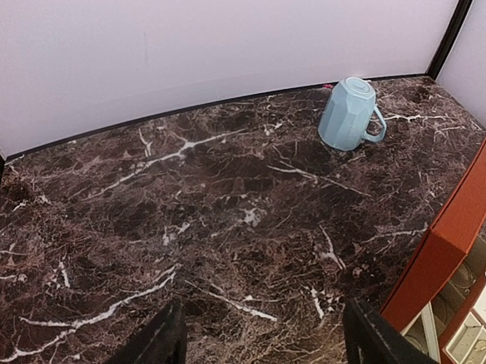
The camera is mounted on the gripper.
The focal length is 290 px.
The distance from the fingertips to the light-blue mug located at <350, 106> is 38.6 centimeters.
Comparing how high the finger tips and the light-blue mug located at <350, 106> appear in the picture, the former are lower.
